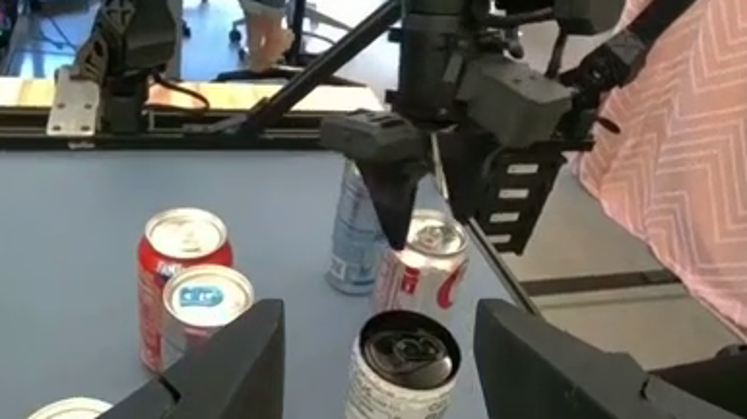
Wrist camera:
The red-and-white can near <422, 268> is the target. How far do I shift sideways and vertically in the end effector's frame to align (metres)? The alignment correction needed for the red-and-white can near <422, 268> in the tool frame is 0.061 metres to the right and 0.137 metres down.
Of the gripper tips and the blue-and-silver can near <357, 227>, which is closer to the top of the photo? The blue-and-silver can near <357, 227> is nearer the top of the photo than the gripper tips.
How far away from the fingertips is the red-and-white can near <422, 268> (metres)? It measures 0.356 metres.
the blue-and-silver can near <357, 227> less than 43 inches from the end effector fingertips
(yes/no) Yes
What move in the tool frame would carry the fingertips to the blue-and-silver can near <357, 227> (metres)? Shift 0.019 metres to the right, 0.144 metres down and 0.423 metres forward.
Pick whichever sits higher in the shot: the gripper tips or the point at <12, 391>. In the shot, the gripper tips appear higher than the point at <12, 391>.
